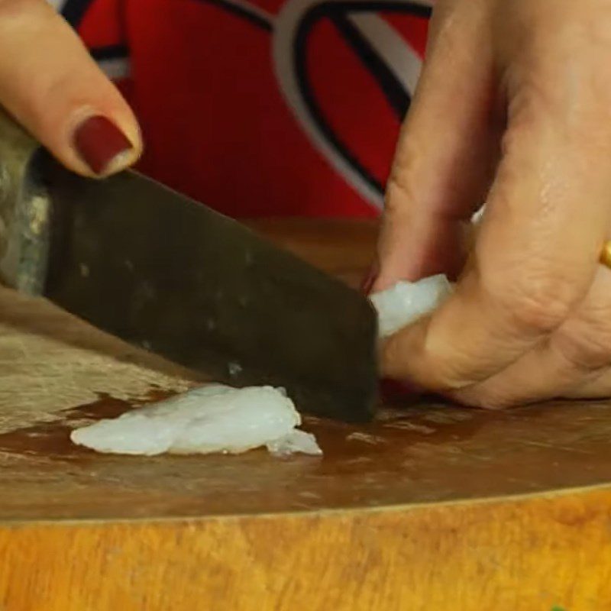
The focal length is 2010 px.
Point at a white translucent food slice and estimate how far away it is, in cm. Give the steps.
Pixel: (201, 423)
Opposite edges: (70, 437), (299, 416)
Size in the image = √((299 - 70)² + (437 - 416)²) = 230 px
True size ≈ 4.4 cm
Distance = focal length × true size / size in the image = 2010 × 4.4 / 230 = 38.5 cm
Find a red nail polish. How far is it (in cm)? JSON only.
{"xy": [100, 143], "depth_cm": 38.0}
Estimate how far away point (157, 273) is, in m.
0.401
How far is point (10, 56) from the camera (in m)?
0.395
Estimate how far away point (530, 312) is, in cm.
39.1
